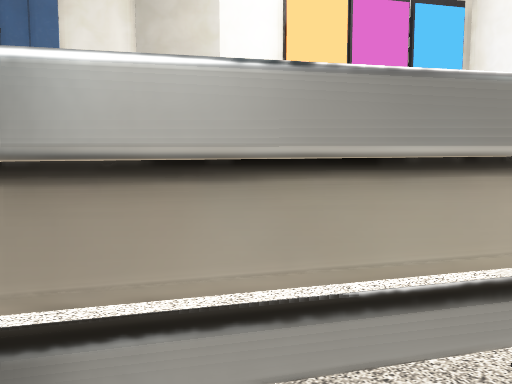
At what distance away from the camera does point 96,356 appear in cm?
21.0

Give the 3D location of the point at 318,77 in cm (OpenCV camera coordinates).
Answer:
(1.9, -3.5, 14.2)

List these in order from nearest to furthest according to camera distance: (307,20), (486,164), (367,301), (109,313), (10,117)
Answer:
(10,117) < (486,164) < (367,301) < (109,313) < (307,20)

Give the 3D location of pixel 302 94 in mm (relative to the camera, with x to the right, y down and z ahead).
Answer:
(14, -29, 141)

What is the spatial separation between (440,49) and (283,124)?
8.632 m

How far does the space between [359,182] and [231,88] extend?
6.4 centimetres

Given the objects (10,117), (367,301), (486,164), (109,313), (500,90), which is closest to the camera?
(10,117)

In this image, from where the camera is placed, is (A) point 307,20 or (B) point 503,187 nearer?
(B) point 503,187

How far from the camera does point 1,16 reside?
603.0 centimetres

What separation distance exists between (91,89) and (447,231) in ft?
0.460

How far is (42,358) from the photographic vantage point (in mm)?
204

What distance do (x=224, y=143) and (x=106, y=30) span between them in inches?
279.20

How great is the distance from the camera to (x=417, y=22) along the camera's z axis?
768.2 cm

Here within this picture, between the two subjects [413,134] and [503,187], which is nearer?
[413,134]

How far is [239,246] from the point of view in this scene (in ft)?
0.530

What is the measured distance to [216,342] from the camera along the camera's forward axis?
8.90 inches

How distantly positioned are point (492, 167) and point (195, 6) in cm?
718.9

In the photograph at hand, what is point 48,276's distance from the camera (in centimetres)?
14.5

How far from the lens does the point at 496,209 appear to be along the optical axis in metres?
0.191

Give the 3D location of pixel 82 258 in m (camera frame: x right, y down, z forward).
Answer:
(-0.054, 0.021, 0.147)

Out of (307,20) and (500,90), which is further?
(307,20)

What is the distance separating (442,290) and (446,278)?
2848mm

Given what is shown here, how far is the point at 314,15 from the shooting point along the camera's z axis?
7.166 meters
